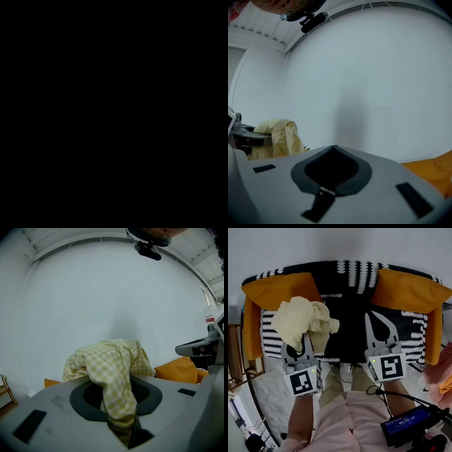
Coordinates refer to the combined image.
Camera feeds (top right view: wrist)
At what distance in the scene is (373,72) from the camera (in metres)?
0.383

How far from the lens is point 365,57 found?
40.6 cm

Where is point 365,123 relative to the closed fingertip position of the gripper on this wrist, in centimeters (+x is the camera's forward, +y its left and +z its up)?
(29.2, -17.1, -1.9)

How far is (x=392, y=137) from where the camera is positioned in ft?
1.048

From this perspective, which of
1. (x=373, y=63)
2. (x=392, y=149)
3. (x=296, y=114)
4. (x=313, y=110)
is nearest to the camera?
(x=392, y=149)

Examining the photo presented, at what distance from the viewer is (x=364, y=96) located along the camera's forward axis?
408 millimetres

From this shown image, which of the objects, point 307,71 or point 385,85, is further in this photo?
point 307,71

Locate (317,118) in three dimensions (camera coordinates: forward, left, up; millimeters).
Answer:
(568, 201, -61)

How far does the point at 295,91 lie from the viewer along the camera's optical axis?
750 mm

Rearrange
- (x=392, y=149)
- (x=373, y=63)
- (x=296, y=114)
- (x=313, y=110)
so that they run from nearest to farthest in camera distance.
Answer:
1. (x=392, y=149)
2. (x=373, y=63)
3. (x=313, y=110)
4. (x=296, y=114)

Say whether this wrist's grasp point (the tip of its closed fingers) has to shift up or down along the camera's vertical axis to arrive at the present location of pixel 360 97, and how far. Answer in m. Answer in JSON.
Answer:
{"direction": "up", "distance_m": 0.145}

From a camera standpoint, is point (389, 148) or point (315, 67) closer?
point (389, 148)

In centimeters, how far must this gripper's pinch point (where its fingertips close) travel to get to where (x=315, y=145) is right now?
56.4

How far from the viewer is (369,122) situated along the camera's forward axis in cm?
38.6

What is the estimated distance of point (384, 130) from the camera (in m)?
0.345

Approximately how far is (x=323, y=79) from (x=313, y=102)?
241mm

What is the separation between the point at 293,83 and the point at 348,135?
1.012 m

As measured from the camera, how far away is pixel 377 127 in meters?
0.364

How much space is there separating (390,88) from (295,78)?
44.00 inches

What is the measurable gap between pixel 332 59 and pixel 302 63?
0.558 m

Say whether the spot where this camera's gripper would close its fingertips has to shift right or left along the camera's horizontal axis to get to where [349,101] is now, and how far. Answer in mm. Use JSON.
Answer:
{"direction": "right", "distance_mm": 82}

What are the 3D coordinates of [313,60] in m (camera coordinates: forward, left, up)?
(0.638, 0.308, 0.620)

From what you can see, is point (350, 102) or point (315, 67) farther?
point (315, 67)

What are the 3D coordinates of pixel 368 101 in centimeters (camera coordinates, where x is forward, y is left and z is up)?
(39.7, -17.7, 6.4)

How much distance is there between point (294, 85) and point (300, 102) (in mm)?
340

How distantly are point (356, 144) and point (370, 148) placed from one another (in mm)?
90

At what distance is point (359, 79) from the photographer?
0.425 metres
